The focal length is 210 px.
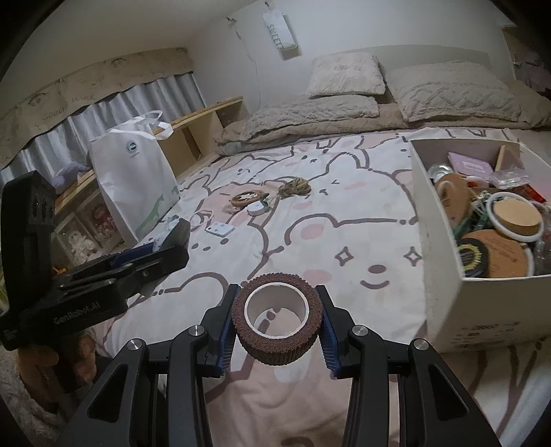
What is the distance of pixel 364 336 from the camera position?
7.1 cm

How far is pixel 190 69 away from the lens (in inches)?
44.39

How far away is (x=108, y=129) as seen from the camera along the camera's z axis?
0.410 meters

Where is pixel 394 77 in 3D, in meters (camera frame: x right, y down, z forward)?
(0.581, -0.792, 0.711)

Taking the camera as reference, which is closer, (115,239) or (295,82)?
(115,239)

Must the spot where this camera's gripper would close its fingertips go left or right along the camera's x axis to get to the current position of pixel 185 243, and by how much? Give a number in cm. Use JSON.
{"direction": "left", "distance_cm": 7.0}

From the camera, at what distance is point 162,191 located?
65.5cm

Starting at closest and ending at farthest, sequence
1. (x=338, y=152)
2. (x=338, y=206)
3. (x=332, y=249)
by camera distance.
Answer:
(x=332, y=249) → (x=338, y=206) → (x=338, y=152)

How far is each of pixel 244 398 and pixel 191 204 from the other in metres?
0.635

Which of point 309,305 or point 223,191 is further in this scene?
point 223,191

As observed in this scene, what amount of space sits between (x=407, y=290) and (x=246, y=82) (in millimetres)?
1511

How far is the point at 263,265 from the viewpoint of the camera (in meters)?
0.347

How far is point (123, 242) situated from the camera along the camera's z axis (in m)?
0.629

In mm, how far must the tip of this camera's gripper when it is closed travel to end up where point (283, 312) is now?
138

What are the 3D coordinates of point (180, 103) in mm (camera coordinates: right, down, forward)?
(-656, -902, 1123)

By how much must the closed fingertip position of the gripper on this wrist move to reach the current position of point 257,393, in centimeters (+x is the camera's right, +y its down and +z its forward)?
(-2.2, 12.5, 4.5)

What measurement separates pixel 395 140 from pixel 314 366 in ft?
2.214

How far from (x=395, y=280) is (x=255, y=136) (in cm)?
93.3

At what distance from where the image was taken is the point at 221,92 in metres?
1.262

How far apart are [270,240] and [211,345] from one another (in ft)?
1.074

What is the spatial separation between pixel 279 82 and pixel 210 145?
0.607m

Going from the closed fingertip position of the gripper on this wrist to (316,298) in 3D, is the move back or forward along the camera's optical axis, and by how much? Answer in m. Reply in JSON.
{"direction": "back", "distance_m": 0.036}

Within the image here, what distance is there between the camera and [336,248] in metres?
0.313

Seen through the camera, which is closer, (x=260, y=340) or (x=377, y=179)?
(x=260, y=340)

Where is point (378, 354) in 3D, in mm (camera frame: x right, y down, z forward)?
(36, 42, 61)

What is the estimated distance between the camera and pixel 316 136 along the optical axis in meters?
0.852

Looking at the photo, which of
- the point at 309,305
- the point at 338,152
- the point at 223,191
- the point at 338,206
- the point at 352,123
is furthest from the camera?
the point at 352,123
